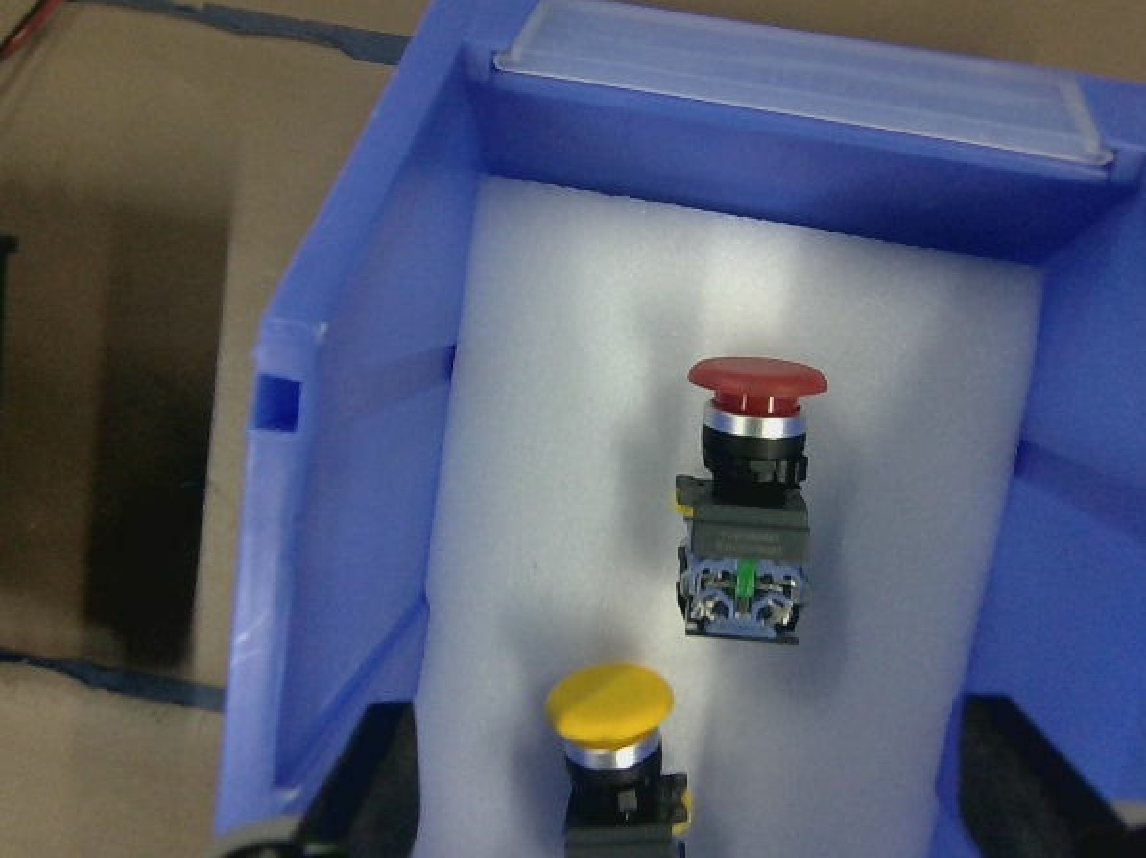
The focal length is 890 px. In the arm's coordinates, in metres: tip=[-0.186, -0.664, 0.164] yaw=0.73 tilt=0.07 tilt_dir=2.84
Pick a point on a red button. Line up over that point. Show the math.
Red button: at (753, 386)
Spot straight below the gripper: (674, 584)
Offset right in the picture ≈ 0.022 m
Offset up in the picture ≈ 0.056 m
Picture right, in the arm's axes = (cos(yaw), sin(yaw)) = (cos(0.73), sin(0.73)) = (0.745, 0.667)
Picture up, in the arm's axes = (-sin(yaw), cos(yaw)) = (-0.667, 0.745)
Move = offset right · picture right + offset up · picture up = 0.022 · (0.745, 0.667) + 0.056 · (-0.667, 0.745) = (-0.021, 0.056) m
Target = tip + move = (-0.186, -0.664) + (-0.021, 0.056) = (-0.207, -0.608) m
Distance to move = √((-0.021)² + 0.056²) = 0.060 m
Lined up already (within 0.02 m)? 0.060 ≥ 0.02, so no
